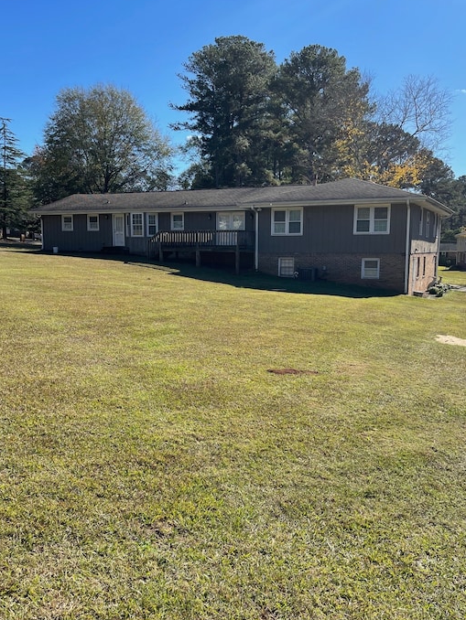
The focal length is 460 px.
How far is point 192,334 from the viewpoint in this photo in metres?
8.33

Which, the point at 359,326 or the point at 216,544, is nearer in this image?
the point at 216,544

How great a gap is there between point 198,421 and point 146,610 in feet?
7.63

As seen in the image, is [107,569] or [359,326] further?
[359,326]

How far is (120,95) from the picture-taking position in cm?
4227

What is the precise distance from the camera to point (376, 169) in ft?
139

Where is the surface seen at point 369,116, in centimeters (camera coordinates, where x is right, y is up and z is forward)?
(1276, 1814, 4401)

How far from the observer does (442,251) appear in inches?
2228

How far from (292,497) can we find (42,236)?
28667 millimetres

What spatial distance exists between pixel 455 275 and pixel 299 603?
42.4 meters

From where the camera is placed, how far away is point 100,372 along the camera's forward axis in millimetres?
5655

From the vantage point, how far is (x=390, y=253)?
2047 cm

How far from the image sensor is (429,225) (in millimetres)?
24940

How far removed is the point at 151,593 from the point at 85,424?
2088 millimetres

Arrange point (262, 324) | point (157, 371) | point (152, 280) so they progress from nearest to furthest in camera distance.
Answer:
1. point (157, 371)
2. point (262, 324)
3. point (152, 280)

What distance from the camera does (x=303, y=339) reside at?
876 centimetres

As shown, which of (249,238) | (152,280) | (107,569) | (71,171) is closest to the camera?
(107,569)

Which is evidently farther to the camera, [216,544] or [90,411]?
[90,411]

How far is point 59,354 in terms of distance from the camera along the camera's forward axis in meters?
6.20

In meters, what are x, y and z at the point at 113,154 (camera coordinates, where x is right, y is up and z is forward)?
(-11.10, 14.54, 42.88)

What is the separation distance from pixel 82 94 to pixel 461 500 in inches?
1828

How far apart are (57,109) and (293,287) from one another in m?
34.5

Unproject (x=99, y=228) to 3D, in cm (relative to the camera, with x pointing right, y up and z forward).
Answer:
(-811, 496, 2779)
